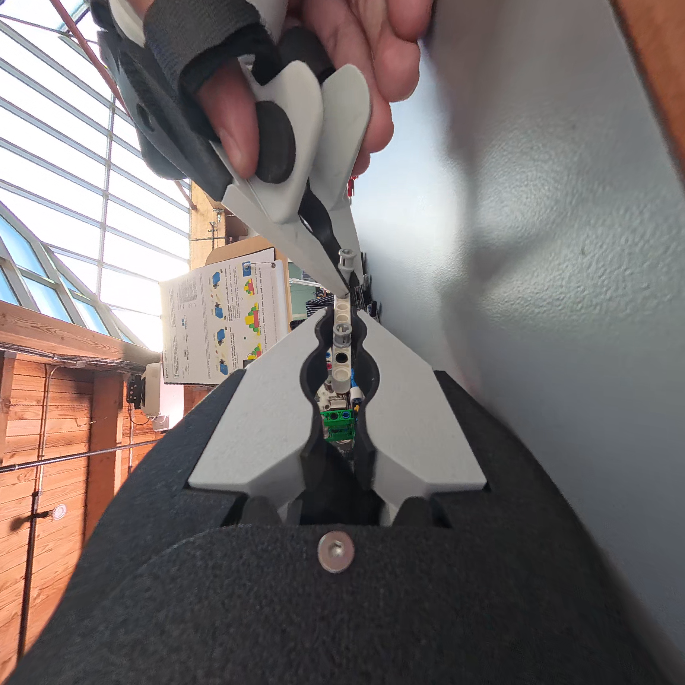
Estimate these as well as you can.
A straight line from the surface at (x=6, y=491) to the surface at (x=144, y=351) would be 61.9 in long.
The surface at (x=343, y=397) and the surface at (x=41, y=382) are 151.6 in apart.
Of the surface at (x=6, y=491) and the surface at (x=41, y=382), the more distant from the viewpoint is the surface at (x=41, y=382).
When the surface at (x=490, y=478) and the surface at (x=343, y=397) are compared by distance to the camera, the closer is the surface at (x=490, y=478).
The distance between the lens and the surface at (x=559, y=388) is 2.4 in.
